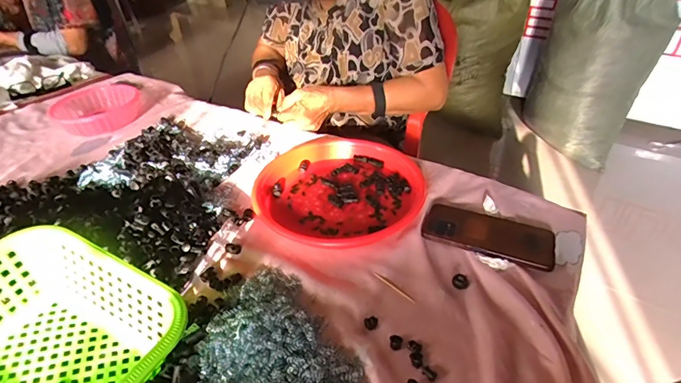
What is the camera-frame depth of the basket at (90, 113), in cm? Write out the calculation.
Edges: (52, 120), (141, 94)
Physical span parallel to the image plane ≈ 20.1 cm
Span in pixels = sqrt((141 - 52)^2 + (120 - 94)^2) = 93 px
Focal length ≈ 400 px
Distance = focal length * physical span / span in pixels = 400 * 20.1 / 93 = 86.5 cm
